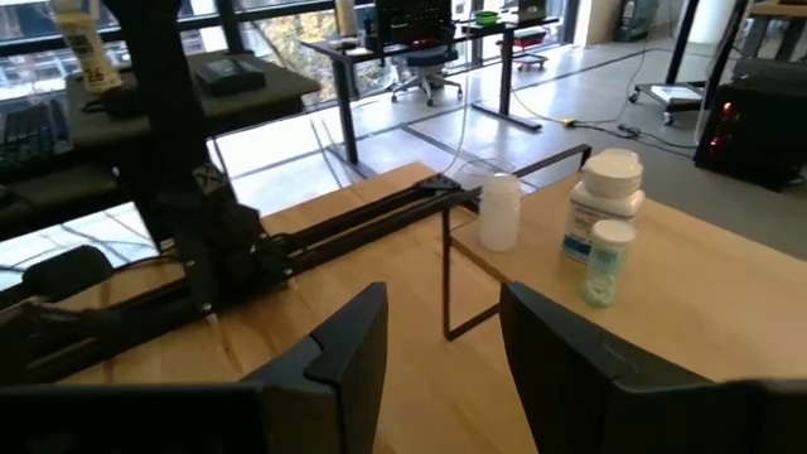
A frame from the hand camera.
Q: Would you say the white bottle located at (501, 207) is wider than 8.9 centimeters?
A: No
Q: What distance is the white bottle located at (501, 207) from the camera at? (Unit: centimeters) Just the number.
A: 33.7
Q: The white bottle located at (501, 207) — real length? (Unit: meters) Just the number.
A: 0.068
